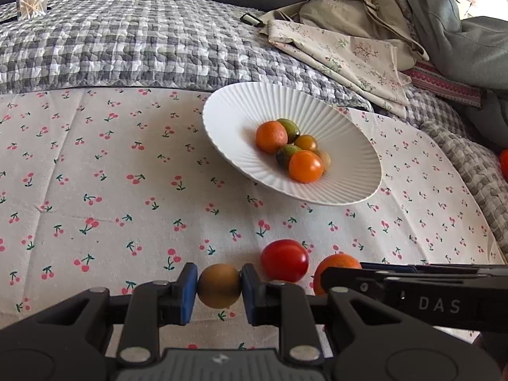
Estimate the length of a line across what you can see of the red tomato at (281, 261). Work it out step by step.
Real size ≈ 3.8 cm
Opposite edges: (260, 261), (308, 261)
Size in the image = 308 - 260 = 48 px
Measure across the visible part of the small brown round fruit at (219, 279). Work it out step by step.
Real size ≈ 2.3 cm
Opposite edges: (219, 263), (219, 308)
Size in the image = 308 - 263 = 45 px
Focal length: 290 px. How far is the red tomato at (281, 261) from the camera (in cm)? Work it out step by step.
Distance = focal length × real size / size in the image = 290 × 3.8 / 48 = 23.0 cm
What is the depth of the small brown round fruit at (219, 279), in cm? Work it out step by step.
Distance = focal length × real size / size in the image = 290 × 2.3 / 45 = 14.8 cm
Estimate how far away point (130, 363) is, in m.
0.06
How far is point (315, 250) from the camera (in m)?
0.25
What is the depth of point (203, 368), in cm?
5.6
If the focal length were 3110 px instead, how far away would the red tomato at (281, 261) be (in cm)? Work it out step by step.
Distance = focal length × real size / size in the image = 3110 × 3.8 / 48 = 246.2 cm
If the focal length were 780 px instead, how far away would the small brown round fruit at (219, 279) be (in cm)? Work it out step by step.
Distance = focal length × real size / size in the image = 780 × 2.3 / 45 = 39.9 cm
